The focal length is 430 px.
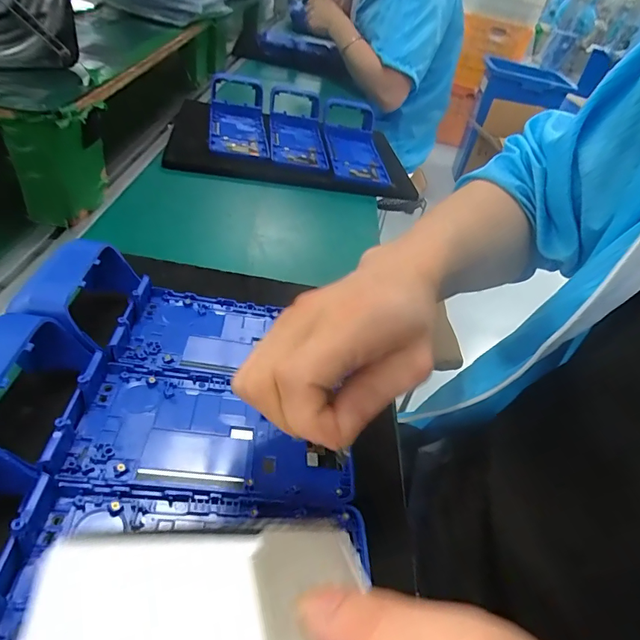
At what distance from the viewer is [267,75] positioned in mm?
1005

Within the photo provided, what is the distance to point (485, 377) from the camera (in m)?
0.35

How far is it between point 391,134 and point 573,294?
973mm

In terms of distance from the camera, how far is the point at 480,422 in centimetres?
33.8

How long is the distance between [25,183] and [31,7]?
0.16 m

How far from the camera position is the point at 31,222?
40.7 centimetres

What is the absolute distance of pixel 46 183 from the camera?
1.221ft

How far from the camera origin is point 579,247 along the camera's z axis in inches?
12.83

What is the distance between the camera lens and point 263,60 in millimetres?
1052

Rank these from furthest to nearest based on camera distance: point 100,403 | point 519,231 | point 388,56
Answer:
point 388,56, point 519,231, point 100,403

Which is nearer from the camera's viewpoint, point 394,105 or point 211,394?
point 211,394

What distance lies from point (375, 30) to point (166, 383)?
0.97 m

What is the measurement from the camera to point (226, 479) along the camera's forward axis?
0.24 metres

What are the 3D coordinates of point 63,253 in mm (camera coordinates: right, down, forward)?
(-171, -44, 289)

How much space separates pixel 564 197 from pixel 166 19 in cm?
67.6

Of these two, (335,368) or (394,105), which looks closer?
(335,368)

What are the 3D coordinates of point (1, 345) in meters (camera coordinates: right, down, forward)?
(-0.168, 0.013, 0.228)

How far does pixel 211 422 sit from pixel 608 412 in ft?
0.73

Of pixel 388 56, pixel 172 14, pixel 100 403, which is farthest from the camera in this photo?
pixel 388 56

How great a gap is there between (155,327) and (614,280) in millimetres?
286

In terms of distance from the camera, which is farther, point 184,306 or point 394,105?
point 394,105

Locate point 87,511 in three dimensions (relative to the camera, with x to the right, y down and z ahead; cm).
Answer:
(-11.6, 9.5, 21.5)

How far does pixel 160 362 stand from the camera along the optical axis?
0.29 meters
